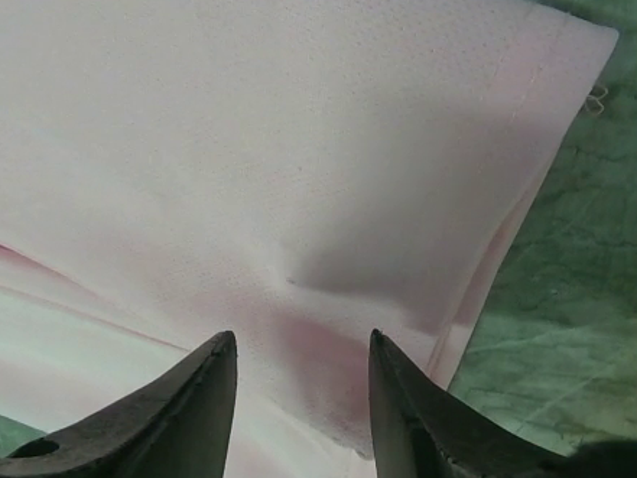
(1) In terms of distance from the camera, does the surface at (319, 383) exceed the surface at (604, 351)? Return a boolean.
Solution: true
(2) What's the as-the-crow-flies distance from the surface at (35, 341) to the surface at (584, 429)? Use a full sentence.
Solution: In the real scene, the surface at (35, 341) and the surface at (584, 429) are separated by 0.202m, point to point.
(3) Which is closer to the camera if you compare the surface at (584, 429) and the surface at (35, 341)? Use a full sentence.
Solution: Of the two, the surface at (584, 429) and the surface at (35, 341), the one nearest the camera is the surface at (584, 429).
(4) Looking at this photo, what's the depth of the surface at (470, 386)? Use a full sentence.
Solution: The z-distance from the camera to the surface at (470, 386) is 0.174m.
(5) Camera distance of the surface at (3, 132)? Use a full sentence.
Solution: The distance between the lens and the surface at (3, 132) is 0.175m.
